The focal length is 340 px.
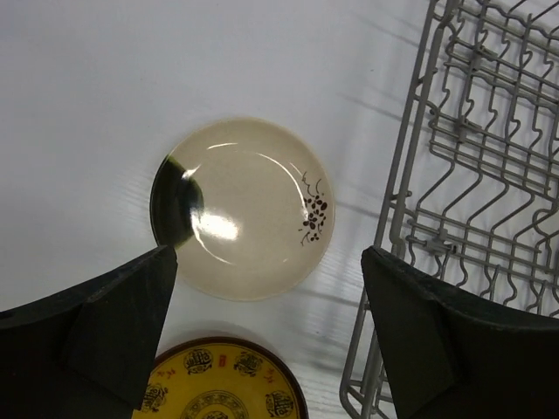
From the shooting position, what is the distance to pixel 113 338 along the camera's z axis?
9.5cm

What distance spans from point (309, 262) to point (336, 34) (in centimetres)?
22.2

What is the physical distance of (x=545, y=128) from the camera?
14.48 inches

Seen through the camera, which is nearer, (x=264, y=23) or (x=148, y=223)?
(x=148, y=223)

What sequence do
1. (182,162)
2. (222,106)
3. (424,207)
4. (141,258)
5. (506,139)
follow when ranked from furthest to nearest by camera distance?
(506,139) > (424,207) > (222,106) > (182,162) > (141,258)

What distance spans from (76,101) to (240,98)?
13.3 cm

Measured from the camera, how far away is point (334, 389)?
29.3cm

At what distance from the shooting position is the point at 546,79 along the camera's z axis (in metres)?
0.38

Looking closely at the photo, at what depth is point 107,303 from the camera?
0.09 meters

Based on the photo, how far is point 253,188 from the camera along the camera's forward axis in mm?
293

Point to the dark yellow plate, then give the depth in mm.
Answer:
[217, 392], 269 mm

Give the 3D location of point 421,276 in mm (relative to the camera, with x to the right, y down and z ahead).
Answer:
(42, 19, 104)

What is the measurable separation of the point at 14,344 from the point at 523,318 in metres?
0.10

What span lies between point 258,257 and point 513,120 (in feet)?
1.00

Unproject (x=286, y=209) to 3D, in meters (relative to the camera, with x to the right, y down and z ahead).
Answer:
(0.003, -0.004, 0.296)

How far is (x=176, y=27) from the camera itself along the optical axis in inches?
11.72

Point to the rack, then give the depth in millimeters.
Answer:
(403,175), 236 millimeters

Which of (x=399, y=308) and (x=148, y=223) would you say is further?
(x=148, y=223)

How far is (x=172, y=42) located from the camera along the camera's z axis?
0.29 m
